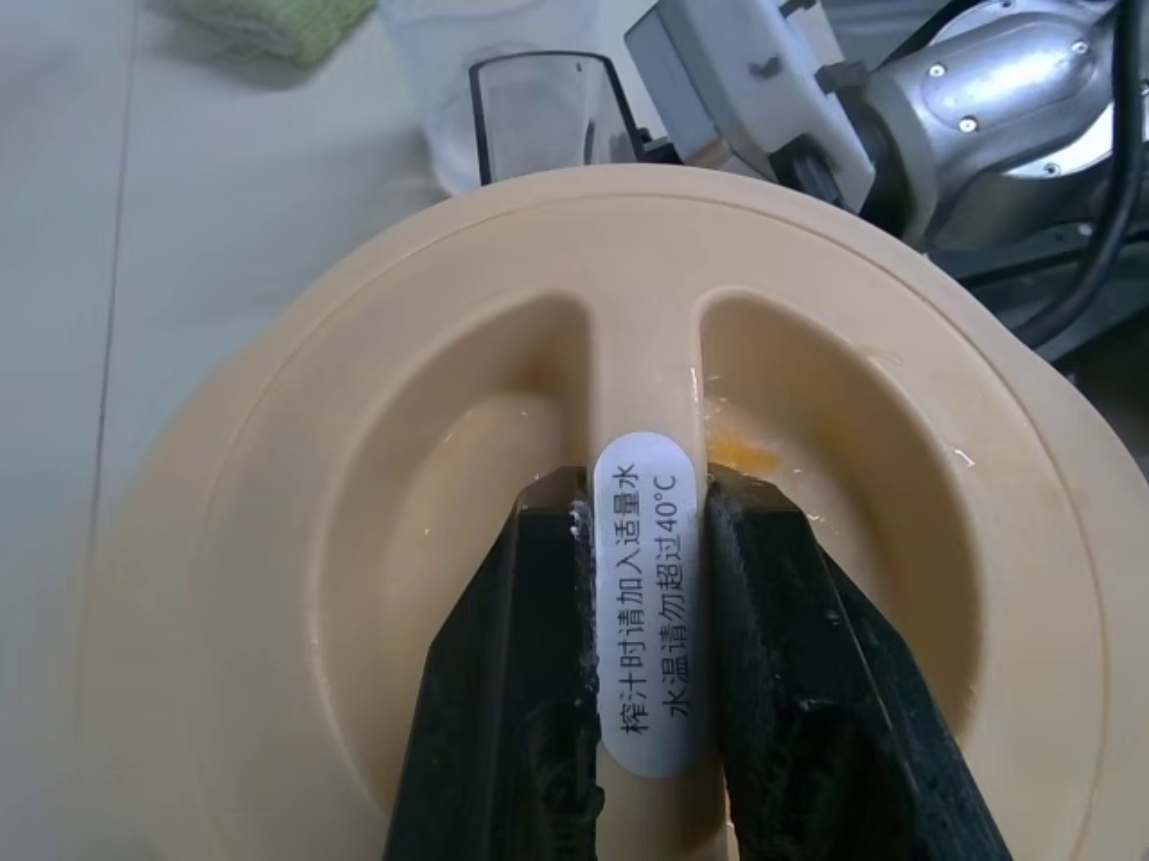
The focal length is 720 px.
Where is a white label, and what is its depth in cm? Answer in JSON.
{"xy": [649, 583], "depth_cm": 8.3}
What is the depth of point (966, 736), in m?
0.083
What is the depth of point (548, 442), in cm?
11.2
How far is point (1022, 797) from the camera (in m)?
0.082
